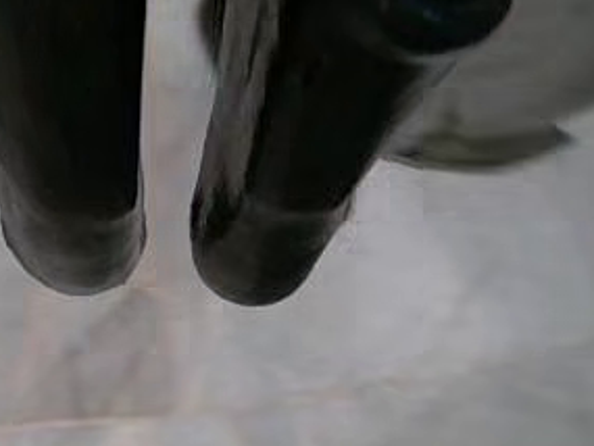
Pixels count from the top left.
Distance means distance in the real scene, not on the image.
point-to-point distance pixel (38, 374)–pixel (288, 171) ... 52.9 cm
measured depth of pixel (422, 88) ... 6.4 cm
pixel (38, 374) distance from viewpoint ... 55.6 cm
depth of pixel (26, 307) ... 55.9 cm
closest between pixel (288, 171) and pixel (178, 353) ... pixel (288, 171)
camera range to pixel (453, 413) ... 62.6 cm
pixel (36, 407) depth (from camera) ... 55.3 cm
